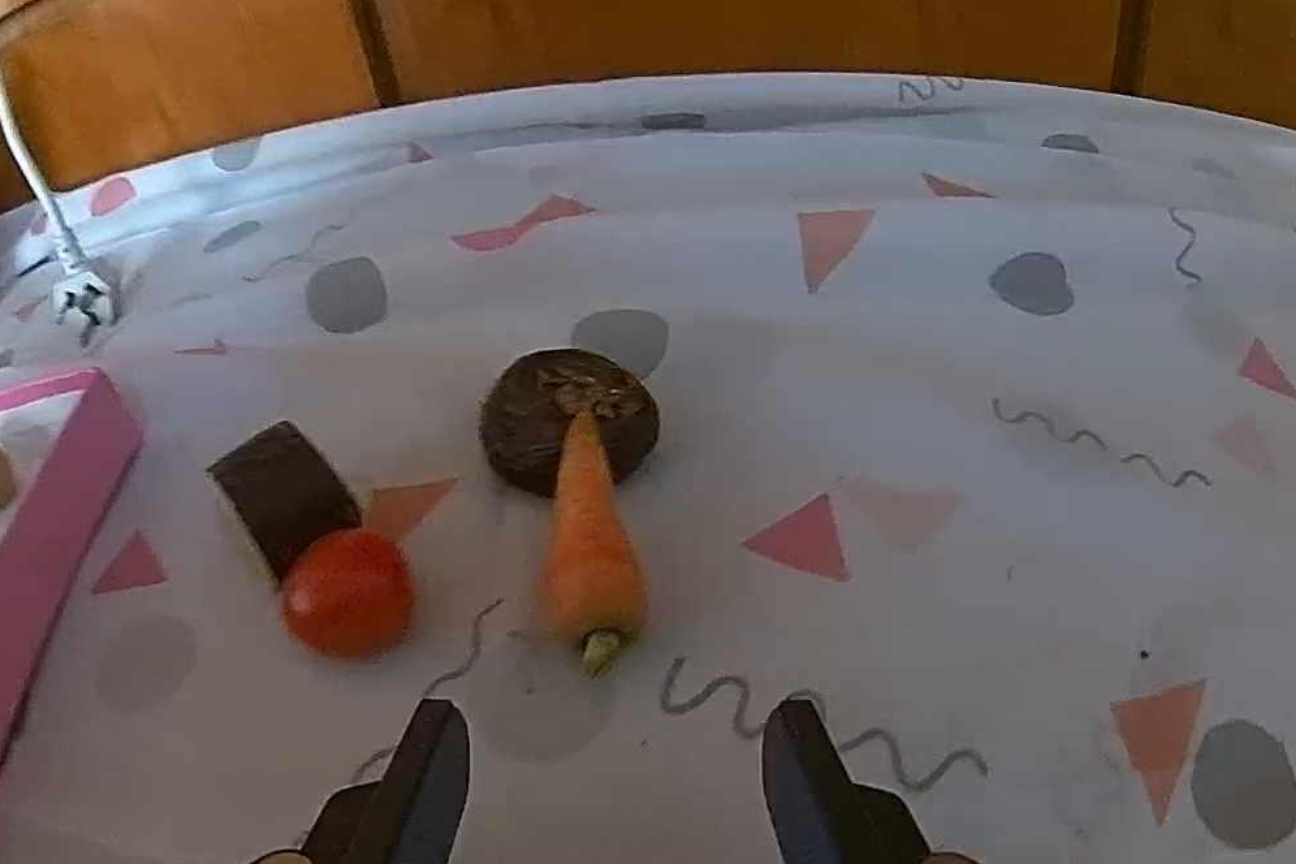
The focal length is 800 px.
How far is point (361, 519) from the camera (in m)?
0.189
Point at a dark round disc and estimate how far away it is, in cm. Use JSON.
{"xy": [556, 414], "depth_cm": 19.5}
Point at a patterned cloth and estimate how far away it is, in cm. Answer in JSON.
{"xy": [1152, 508], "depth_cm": 17.5}
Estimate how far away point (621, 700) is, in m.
0.162
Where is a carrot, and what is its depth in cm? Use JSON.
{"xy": [591, 553], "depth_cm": 16.7}
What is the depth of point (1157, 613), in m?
0.155
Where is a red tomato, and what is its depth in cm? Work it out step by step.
Location: (348, 592)
Endpoints: (348, 530), (348, 660)
Size in the image = 660 - 530 = 130 px
Physical size ≈ 2.9 cm
Depth = focal length × physical size / size in the image = 800 × 2.9 / 130 = 17.8 cm
